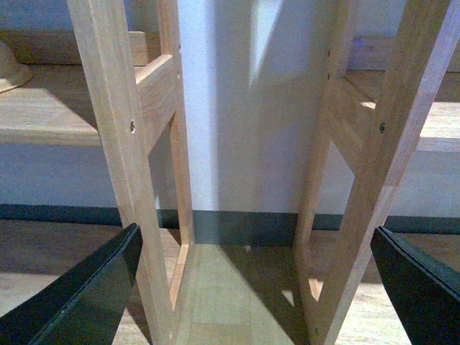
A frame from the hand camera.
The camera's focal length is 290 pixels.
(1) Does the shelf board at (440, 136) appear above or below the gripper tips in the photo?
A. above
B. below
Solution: A
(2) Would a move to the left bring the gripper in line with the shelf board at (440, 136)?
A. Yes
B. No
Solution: B
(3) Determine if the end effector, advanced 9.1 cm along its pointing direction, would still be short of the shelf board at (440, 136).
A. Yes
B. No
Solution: A
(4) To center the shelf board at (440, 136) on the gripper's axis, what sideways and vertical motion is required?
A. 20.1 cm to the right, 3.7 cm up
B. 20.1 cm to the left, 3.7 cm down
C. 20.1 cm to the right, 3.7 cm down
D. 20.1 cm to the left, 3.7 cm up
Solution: C
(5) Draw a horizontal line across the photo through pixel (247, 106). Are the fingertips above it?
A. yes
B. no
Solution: B
